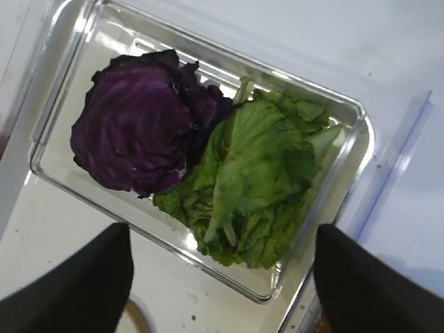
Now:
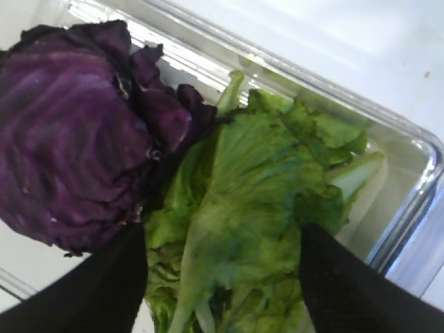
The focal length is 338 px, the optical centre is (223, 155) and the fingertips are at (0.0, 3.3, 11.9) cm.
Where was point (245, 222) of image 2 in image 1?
[253, 171]
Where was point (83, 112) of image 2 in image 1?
[152, 102]
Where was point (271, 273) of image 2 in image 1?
[272, 202]
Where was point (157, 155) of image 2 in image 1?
[196, 126]
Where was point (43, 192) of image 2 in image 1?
[128, 151]
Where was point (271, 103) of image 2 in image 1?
[267, 96]
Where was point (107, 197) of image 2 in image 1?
[167, 152]
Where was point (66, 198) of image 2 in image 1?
[142, 154]
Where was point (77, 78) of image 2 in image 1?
[147, 83]
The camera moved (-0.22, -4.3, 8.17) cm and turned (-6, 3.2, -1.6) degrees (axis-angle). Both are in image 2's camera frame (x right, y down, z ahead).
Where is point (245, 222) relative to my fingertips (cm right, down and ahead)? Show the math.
Same point in image 1: (253, 171)
Lens distortion: small
With the camera's turn undone = (253, 171) rotated by (6, -3.2, 1.6) degrees = (234, 136)
Disparity in y = 136 - 222 = -86 px
Pixels from centre = 136 - 155 = -19 px
Depth = (focal length · move down - pixels from centre · move ahead) / disparity = (338 · (-4.3) - (-19) · 8.17) / (-86) = (-1453.4 - (-155.23)) / (-86) = -1298.17 / (-86) = 15.1 cm
Right of the camera = (x - centre x) · depth / focal length = (245 - 223) · 15.1 / 338 = 1.0 cm
Down from the camera = (y - centre y) · depth / focal length = (222 - 155) · 15.1 / 338 = 3.0 cm
From the fingertips = (right, down, depth) - fingertips = (1.0, 3.0, 15.1) - (0.0, 3.3, 11.9) = (1.0, -0.3, 3.2) cm
If I closed now, would that point be between the fingertips? no
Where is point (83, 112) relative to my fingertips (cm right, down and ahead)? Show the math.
Same point in image 1: (152, 102)
Lens distortion: small
With the camera's turn undone = (152, 102) rotated by (6, -3.2, 1.6) degrees = (132, 62)
Disparity in y = 62 - 112 = -50 px
Pixels from centre = 62 - 155 = -93 px
Depth = (focal length · move down - pixels from centre · move ahead) / disparity = (338 · (-4.3) - (-93) · 8.17) / (-50) = (-1453.4 - (-759.81)) / (-50) = -693.59 / (-50) = 13.9 cm
Right of the camera = (x - centre x) · depth / focal length = (83 - 223) · 13.9 / 338 = -5.8 cm
Down from the camera = (y - centre y) · depth / focal length = (112 - 155) · 13.9 / 338 = -1.8 cm
From the fingertips = (right, down, depth) - fingertips = (-5.8, -1.8, 13.9) - (0.0, 3.3, 11.9) = (-5.8, -5.1, 2.0) cm
If I closed now, would that point be between the fingertips? no
